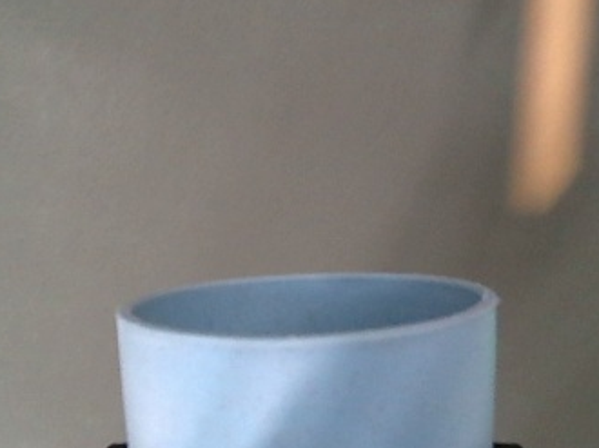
Query: What distance separates the surface at (353, 399) from the surface at (160, 80)? Tell me briefly.
Result: Estimated: 0.428m.
Query: What distance separates the surface at (362, 28) from the surface at (492, 153)? Tell me briefly.
Result: Estimated: 0.133m.
Query: What distance separates the surface at (316, 220) from the surface at (547, 15)? Tell me briefly.
Result: Estimated: 0.225m.
Query: The surface at (353, 399) or the surface at (547, 15): which one is nearer the camera? Answer in a sentence.
Result: It looks like the surface at (353, 399) is nearer.
Query: Under 0.26m from the camera, the surface at (362, 28)? (Y/N)
Result: N
Query: What's the camera's distance to the surface at (492, 153)? Tell me briefly.
Result: About 0.506m.
